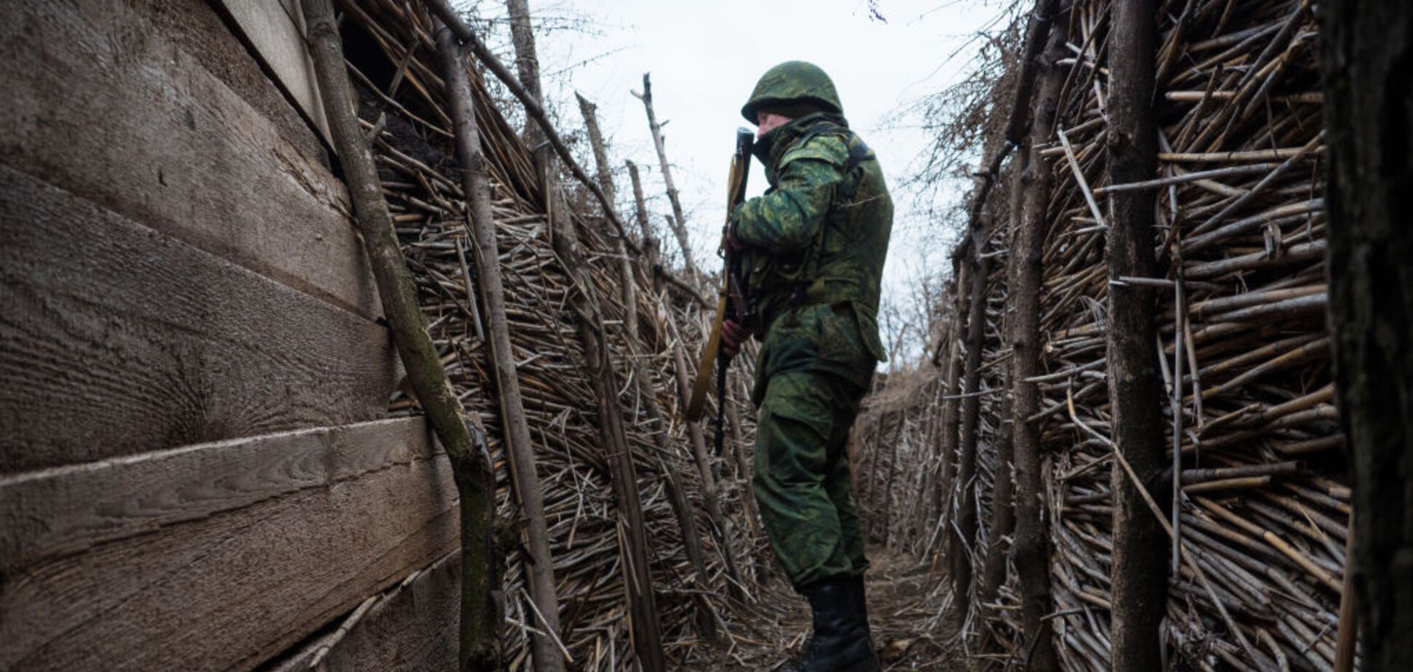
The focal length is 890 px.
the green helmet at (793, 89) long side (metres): 0.25
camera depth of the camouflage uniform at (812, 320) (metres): 2.44
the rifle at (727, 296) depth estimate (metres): 2.72
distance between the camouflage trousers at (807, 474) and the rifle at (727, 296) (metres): 0.64
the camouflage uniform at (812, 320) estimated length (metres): 1.44
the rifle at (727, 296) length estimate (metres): 0.99
